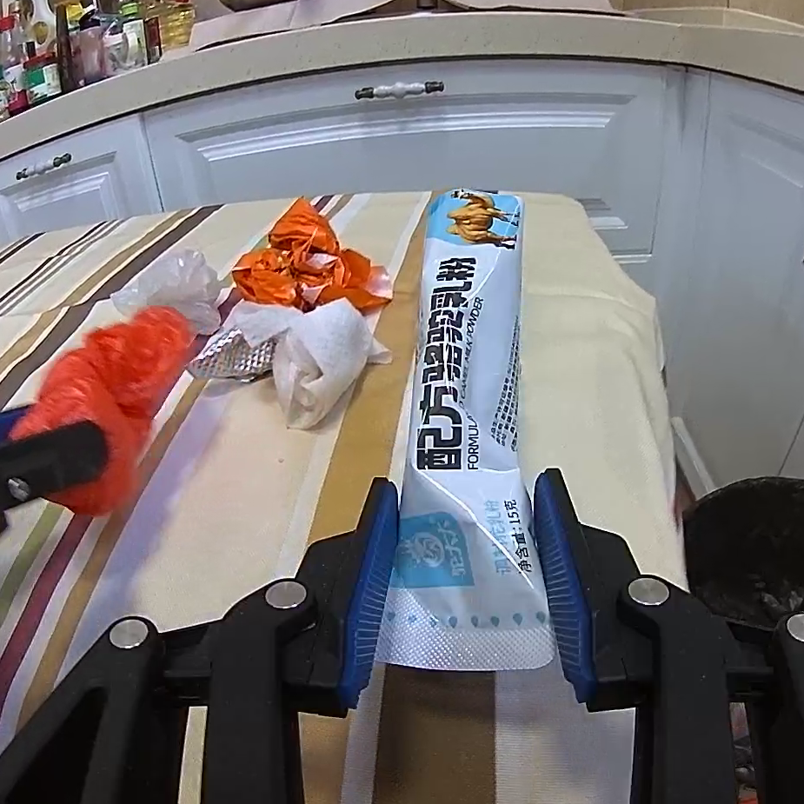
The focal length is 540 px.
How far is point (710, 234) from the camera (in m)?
0.676
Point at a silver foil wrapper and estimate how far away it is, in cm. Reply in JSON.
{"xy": [228, 359], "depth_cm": 21.9}
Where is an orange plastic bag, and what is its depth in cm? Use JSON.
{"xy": [111, 382], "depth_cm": 14.7}
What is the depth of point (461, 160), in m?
0.702
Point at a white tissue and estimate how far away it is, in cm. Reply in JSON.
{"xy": [328, 343], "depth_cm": 20.8}
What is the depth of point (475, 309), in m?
0.132
